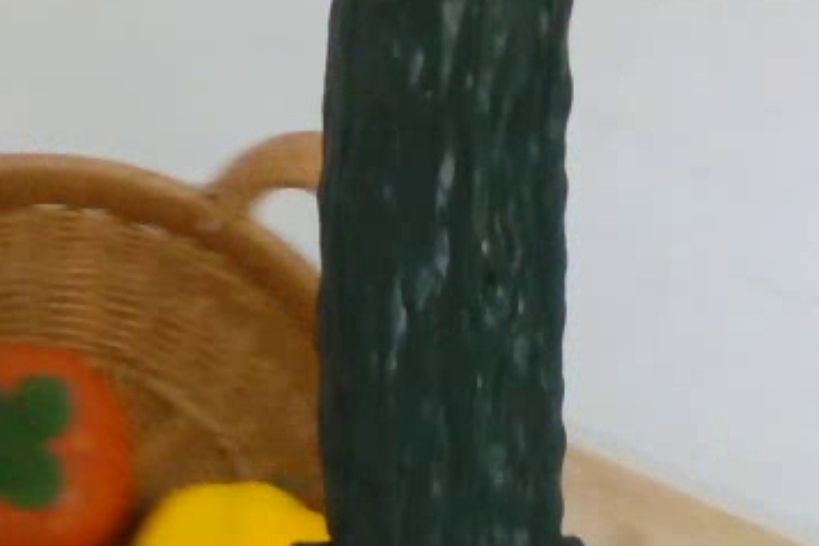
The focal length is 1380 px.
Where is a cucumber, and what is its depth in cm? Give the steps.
Pixel: (441, 278)
Opposite edges: (319, 337), (560, 342)
Size in the image = √((560 − 319)² + (342 − 337)²) = 241 px
Physical size ≈ 3.0 cm
Distance = focal length × physical size / size in the image = 1380 × 3.0 / 241 = 17.2 cm
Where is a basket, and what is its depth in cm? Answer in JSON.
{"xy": [143, 253], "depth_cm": 52.8}
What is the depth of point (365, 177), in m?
0.170
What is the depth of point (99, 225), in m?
0.521
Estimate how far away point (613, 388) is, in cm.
58.3
